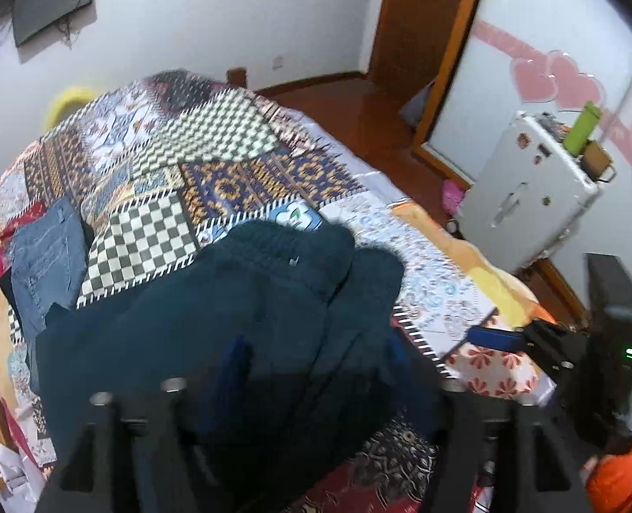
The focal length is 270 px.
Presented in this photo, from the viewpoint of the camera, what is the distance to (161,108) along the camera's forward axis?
45.2cm

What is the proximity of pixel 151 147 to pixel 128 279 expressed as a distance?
242 millimetres

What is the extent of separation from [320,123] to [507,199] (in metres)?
1.120

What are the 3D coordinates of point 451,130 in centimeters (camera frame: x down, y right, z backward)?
(-62.5, 66.8, -110.4)

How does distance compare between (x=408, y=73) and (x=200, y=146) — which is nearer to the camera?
(x=200, y=146)

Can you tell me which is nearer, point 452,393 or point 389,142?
point 452,393

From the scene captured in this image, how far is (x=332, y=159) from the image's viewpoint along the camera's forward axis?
459 mm

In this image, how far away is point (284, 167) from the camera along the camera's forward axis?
0.437 m

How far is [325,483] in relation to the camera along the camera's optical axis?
0.135m

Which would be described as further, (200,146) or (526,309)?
(200,146)

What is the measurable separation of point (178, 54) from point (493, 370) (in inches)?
65.30

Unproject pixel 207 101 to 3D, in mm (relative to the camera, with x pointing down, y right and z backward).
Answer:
(-327, -225, -464)

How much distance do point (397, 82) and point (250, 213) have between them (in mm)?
1999

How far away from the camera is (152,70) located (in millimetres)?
929

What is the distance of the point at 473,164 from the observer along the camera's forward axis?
1.112m

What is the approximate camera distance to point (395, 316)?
30.5 centimetres

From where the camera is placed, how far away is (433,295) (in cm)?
30.1

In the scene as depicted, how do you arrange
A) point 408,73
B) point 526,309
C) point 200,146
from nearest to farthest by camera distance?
point 526,309 < point 200,146 < point 408,73

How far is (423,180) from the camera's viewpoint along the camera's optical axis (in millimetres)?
1269

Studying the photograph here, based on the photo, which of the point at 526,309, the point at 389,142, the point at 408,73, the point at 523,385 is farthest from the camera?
the point at 408,73

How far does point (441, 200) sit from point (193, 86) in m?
1.157

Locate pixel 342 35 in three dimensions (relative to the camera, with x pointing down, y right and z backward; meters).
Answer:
(-1.645, 0.196, -1.490)

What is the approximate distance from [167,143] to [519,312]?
600mm
